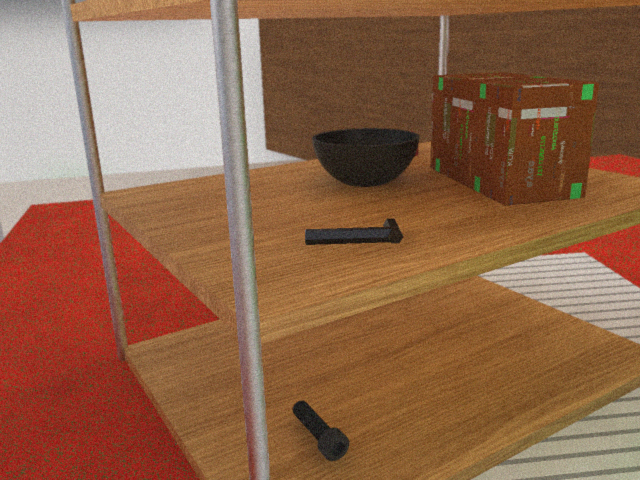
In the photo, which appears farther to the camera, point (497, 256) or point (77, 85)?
point (77, 85)

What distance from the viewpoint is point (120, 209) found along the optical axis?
16.83 inches

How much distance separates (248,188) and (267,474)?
0.136 m

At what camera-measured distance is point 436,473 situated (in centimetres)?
36.2

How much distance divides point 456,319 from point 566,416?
0.506 ft

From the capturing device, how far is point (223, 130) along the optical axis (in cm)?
22.2

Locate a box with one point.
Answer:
(514,134)

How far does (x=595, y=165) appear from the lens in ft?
3.904

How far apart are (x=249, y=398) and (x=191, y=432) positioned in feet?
0.559

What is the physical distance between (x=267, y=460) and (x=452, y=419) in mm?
183

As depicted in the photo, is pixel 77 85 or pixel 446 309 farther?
pixel 446 309

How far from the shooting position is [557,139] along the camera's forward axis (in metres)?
0.401

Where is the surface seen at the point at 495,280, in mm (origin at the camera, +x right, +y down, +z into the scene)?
(196, 45, 663)

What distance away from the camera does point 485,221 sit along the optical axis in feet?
1.236

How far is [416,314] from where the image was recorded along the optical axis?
0.565 metres

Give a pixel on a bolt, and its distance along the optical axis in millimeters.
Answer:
[326, 436], 372 millimeters

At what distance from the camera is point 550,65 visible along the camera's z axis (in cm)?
296.7

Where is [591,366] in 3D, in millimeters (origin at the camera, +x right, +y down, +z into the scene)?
(215, 100, 471)

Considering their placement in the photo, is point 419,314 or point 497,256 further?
point 419,314
